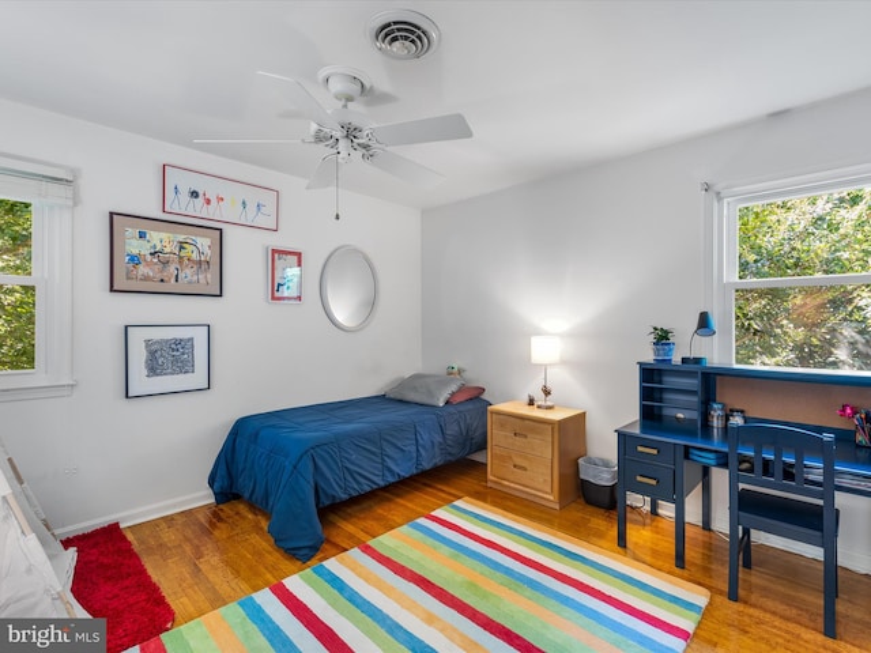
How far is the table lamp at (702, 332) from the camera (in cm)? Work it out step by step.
Endpoints: (709, 312), (692, 364)
Real size ≈ 33.4 cm
Size in pixels = √((709 − 692)² + (364 − 312)²) = 55 px
Focal length ≈ 430 px
Distance = focal length × real size / size in pixels = 430 × 33.4 / 55 = 261.1 cm
